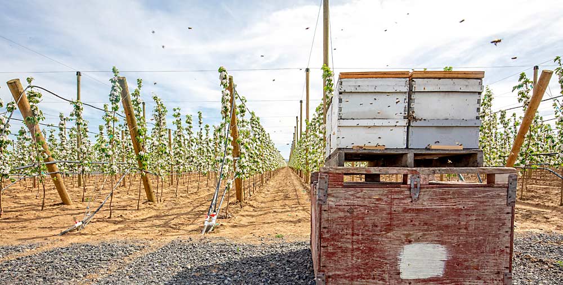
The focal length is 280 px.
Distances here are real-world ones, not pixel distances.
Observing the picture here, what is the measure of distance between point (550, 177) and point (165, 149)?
92.7 ft

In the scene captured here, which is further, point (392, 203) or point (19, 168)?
point (19, 168)

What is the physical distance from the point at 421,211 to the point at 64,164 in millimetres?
17280

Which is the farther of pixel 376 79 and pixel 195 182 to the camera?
pixel 195 182

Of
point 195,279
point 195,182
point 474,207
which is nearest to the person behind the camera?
point 474,207

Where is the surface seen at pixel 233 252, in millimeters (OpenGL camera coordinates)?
(-916, -2088, -5258)

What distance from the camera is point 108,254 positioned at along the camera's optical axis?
17.4ft

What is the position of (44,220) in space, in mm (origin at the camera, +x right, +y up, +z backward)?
(-7514, -2484, -8773)

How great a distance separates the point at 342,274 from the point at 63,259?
5.03 meters

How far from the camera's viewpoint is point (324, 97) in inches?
420

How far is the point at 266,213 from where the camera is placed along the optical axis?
33.2 ft

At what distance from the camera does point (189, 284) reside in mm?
3844

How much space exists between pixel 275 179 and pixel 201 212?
24307mm

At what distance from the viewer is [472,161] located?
10.8 feet

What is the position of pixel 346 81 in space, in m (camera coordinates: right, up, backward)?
(0.78, 0.73, -3.32)

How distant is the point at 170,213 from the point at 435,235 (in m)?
9.43

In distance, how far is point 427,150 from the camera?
323cm

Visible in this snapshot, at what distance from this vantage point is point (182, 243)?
596 centimetres

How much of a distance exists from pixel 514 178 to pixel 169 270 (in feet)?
15.9

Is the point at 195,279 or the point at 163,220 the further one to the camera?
the point at 163,220

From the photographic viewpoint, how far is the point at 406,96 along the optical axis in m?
3.30

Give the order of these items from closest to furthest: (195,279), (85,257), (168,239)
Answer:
(195,279) < (85,257) < (168,239)

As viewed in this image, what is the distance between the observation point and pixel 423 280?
3004mm
